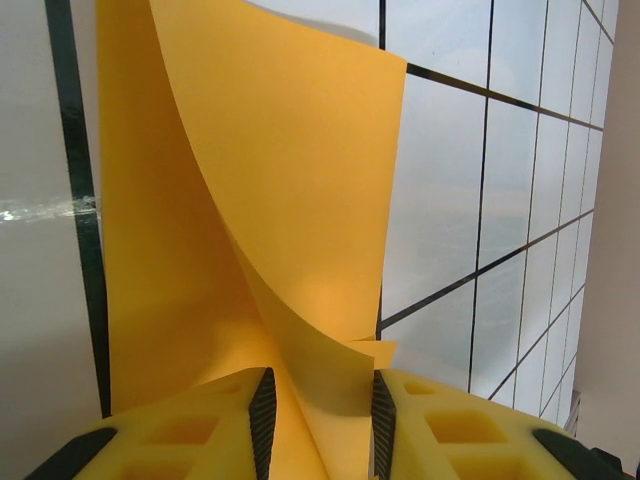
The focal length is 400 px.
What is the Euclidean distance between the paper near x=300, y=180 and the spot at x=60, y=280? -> roughly 64 millimetres
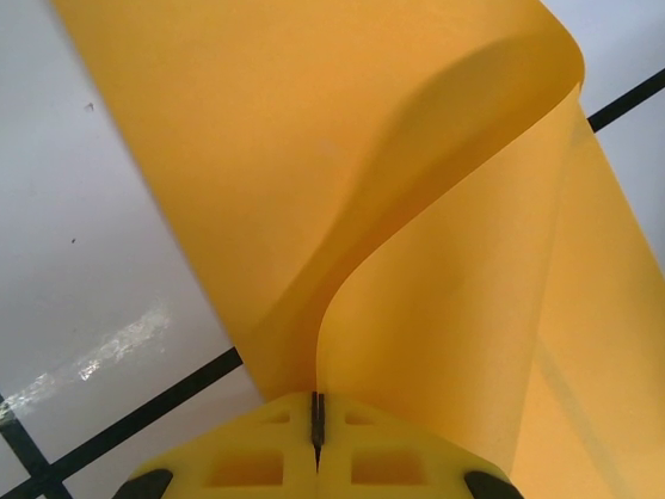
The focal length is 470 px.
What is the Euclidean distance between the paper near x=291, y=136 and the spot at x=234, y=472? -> roughly 64 millimetres
